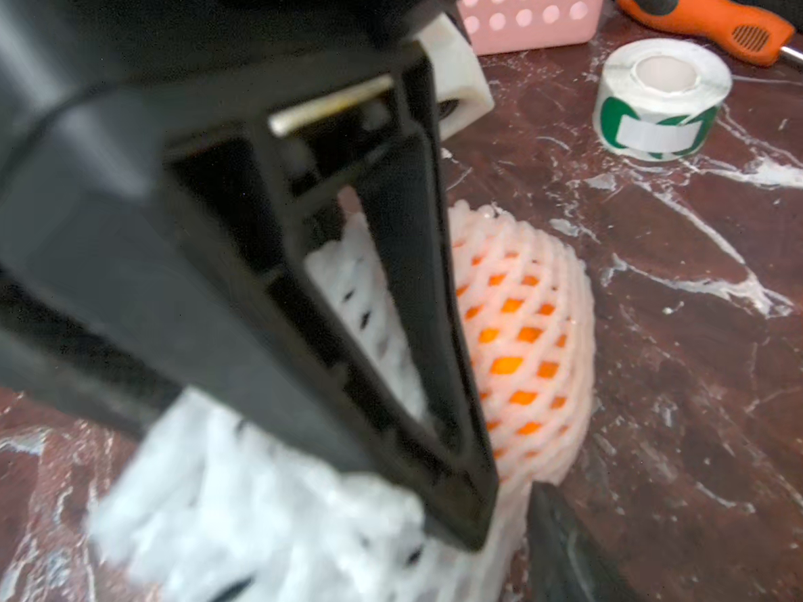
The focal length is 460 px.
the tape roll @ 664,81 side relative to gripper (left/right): right
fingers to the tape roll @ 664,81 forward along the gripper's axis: 6.5 in
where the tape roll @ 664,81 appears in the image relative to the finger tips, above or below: above
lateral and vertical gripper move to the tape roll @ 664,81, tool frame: 4.6 in to the right and 2.2 in up
